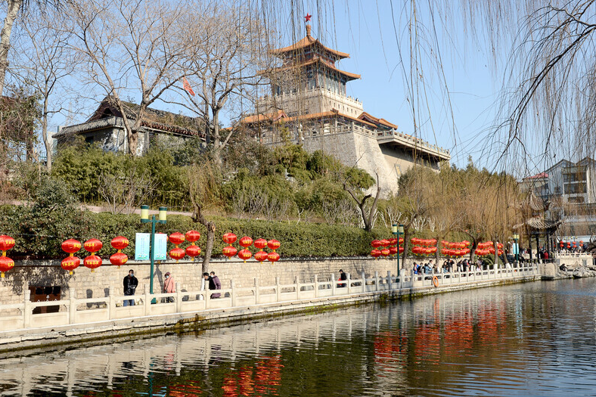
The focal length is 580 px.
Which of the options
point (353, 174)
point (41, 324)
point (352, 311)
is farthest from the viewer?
point (353, 174)

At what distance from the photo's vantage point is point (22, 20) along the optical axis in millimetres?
20782

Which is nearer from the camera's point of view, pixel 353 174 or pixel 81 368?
pixel 81 368

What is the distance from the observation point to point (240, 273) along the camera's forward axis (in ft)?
72.2

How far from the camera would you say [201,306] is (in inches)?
585

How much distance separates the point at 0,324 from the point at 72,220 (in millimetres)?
5180

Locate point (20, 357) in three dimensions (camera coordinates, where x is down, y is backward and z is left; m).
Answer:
(2.85, -10.40, 4.99)

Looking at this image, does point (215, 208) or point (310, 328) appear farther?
point (215, 208)

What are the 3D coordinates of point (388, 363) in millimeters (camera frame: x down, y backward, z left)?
(2939, -10319, -1612)

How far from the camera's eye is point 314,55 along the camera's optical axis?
2895 millimetres

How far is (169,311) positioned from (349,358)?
5.19 metres

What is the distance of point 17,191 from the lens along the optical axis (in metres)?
17.4

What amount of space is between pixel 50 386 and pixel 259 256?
12.0 m

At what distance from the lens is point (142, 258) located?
16.7 meters

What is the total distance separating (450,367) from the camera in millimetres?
9745

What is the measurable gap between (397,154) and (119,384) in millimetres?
38682

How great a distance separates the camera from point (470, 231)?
3545 cm

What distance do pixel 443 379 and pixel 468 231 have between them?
28.6 m

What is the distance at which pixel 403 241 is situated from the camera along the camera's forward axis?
1187 inches

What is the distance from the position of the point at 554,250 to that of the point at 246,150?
40.3 meters

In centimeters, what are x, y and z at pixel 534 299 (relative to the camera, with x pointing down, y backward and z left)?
(407, -2337, -957)

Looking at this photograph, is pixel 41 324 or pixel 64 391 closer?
pixel 64 391

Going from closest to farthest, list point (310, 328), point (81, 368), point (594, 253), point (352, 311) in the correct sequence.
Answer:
point (81, 368) < point (310, 328) < point (352, 311) < point (594, 253)
